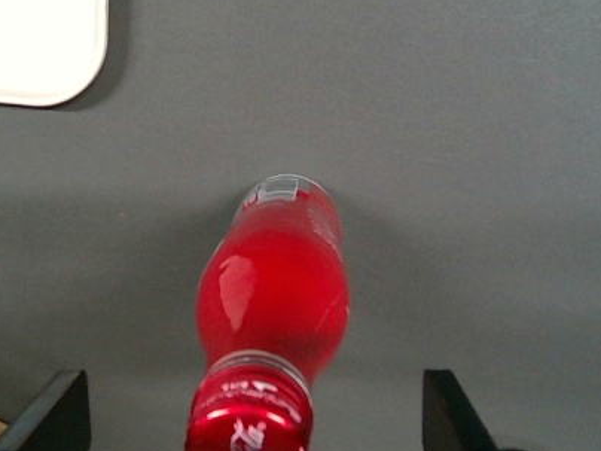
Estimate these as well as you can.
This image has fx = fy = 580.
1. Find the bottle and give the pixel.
<267, 332>
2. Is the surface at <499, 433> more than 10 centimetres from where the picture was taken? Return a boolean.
True
